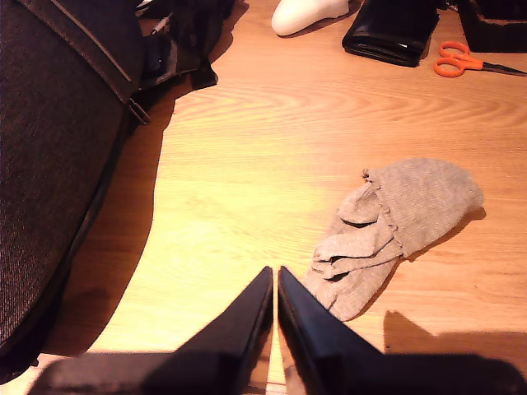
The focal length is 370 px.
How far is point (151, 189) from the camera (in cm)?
37.8
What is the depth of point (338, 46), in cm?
45.3
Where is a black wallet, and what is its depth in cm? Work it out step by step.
Location: (390, 30)
Endpoints: (356, 17), (430, 35)
Size in pixels = sqrt((430 - 356)**2 + (35 - 17)**2) = 76 px
Physical size ~ 8.7 cm
Distance from the camera = focal length * physical size / size in pixels = 370 * 8.7 / 76 = 42.4 cm
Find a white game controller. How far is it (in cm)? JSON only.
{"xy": [293, 16], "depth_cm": 44.8}
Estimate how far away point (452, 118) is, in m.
0.380
